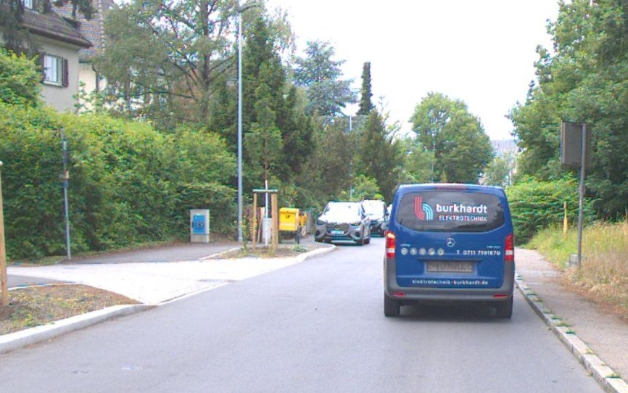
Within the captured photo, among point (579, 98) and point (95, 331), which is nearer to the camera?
point (95, 331)

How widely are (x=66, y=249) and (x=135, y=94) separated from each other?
76.0 ft

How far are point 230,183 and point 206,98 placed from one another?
5.97 metres

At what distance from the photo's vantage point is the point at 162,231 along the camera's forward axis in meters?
41.1

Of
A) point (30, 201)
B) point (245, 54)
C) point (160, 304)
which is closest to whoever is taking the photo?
point (160, 304)

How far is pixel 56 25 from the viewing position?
56.2 metres

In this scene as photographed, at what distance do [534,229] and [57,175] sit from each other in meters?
22.6

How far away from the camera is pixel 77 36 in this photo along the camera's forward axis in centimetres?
5742

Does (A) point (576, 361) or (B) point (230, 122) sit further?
(B) point (230, 122)

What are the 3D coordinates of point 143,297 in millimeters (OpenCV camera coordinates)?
(-2744, 1577, 19563)

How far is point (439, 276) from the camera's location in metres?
15.7

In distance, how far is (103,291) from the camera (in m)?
20.4

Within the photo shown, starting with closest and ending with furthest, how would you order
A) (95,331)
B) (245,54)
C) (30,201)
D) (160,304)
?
(95,331) < (160,304) < (30,201) < (245,54)

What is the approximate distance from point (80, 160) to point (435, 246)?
1659 cm

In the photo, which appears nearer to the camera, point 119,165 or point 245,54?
point 119,165

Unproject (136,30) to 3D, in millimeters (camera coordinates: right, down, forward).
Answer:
(-7534, -6815, 51783)

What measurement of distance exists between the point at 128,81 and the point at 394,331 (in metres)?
40.7

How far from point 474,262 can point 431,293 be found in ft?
2.32

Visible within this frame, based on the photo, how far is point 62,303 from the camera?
17.7 m

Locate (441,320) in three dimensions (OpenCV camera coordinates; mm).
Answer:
(1778, 1642, 16220)

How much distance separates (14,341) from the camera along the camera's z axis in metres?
12.7

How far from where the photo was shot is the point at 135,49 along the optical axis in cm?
5132

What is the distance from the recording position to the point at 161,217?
134ft
